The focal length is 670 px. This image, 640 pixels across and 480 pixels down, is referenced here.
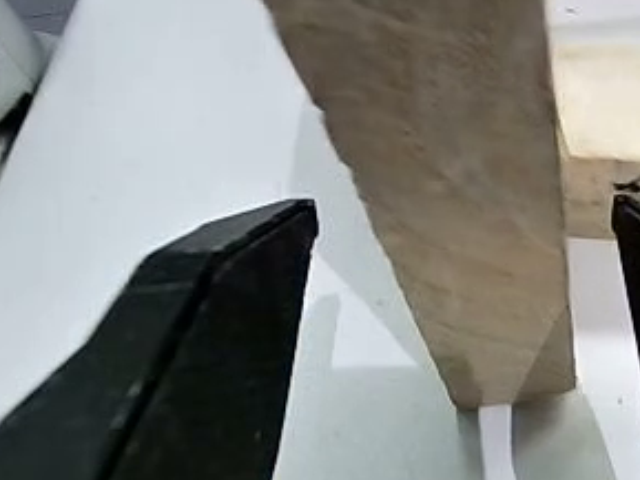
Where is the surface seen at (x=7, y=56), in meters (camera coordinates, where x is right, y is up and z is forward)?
(-0.095, 0.058, 0.227)

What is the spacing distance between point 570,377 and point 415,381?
3.0 cm

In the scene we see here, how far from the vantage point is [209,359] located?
72 mm

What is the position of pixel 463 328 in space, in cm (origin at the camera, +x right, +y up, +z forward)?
(2.1, -1.3, 9.9)

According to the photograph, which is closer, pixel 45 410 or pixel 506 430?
pixel 45 410

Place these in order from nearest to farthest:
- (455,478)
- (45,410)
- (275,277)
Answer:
(45,410) < (275,277) < (455,478)

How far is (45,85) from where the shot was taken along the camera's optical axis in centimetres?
23.5

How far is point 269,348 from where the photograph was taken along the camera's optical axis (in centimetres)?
8.7

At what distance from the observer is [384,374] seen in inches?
5.30

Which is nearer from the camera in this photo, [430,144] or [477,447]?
[430,144]

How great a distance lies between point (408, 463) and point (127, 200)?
108 millimetres

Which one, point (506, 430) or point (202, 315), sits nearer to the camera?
point (202, 315)

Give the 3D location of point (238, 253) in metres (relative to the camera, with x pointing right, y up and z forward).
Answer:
(-0.009, -0.001, 0.080)

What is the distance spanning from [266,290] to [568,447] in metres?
0.068

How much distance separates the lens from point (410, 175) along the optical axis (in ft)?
0.241

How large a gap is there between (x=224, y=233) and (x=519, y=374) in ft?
0.195

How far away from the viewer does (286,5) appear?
0.198 ft

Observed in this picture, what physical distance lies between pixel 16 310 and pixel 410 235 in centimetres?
12.9

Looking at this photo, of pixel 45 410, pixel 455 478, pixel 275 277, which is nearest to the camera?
pixel 45 410

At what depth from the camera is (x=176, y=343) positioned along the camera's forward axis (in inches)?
2.63

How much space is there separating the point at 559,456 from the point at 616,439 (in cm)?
1.1

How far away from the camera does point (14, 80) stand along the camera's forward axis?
0.229 metres

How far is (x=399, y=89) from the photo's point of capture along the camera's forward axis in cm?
6.5
